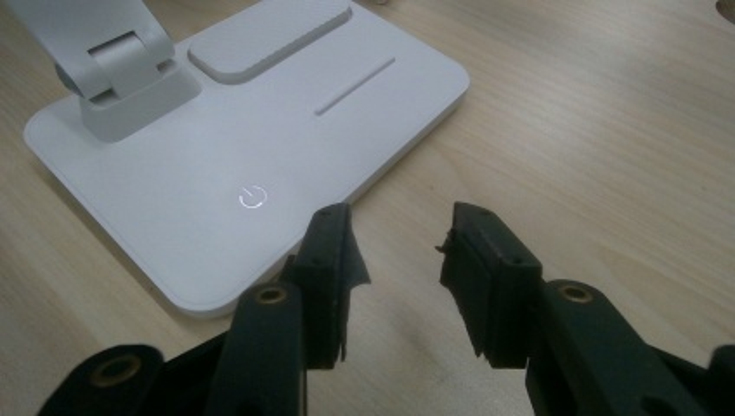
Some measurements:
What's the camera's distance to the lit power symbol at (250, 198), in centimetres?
Approx. 14 centimetres
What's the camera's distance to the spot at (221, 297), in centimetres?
Approx. 12 centimetres
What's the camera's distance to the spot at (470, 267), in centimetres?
Approx. 8 centimetres
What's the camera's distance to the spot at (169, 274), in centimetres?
Approx. 13 centimetres
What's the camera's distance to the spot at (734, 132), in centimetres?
Approx. 20 centimetres
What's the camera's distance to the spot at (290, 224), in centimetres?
Approx. 14 centimetres
